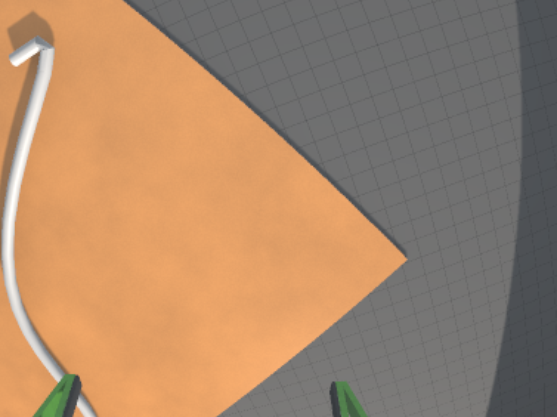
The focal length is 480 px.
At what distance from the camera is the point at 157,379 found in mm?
235

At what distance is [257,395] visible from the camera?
0.787 ft

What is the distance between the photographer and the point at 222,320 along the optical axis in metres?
0.222

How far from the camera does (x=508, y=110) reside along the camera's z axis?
0.623ft

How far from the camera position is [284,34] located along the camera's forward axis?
7.14 inches

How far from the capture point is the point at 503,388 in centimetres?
24.0

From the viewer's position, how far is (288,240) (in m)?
0.208
